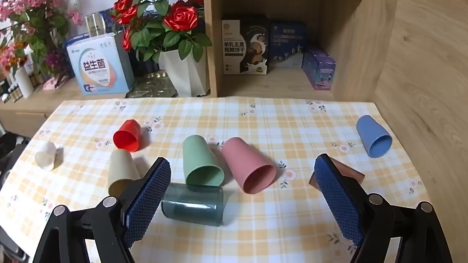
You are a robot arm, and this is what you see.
(1) Which side border of the image, right or left, has more space between it and the blue cup at pixel (372, 136)?
Solution: left
(2) If a text caption were centered exactly between the green cup at pixel (201, 162) and the beige cup at pixel (122, 172), on which side of the caption would the green cup at pixel (201, 162) be: right or left?
Solution: right
(3) A gripper starting at the camera moves straight at a fixed speed. Which of the red cup at pixel (127, 135) or the dark translucent grey cup at pixel (193, 204) takes less time to reach?
Solution: the dark translucent grey cup
(4) Which is horizontally closer to the image's left edge, the beige cup at pixel (122, 172) or the pink cup at pixel (249, 164)?
Solution: the beige cup
(5) If the blue cup at pixel (372, 136) and the pink cup at pixel (249, 164) got mixed up and traded places, where would the blue cup at pixel (372, 136) sit relative to the pink cup at pixel (249, 164) afterward, right or left?
Solution: left
(6) First claim: the red cup at pixel (127, 135) is closer to the camera than the dark translucent grey cup at pixel (193, 204). Second claim: the dark translucent grey cup at pixel (193, 204) is closer to the camera than the red cup at pixel (127, 135). Which should be rejected, the second claim or the first claim?
Solution: the first claim
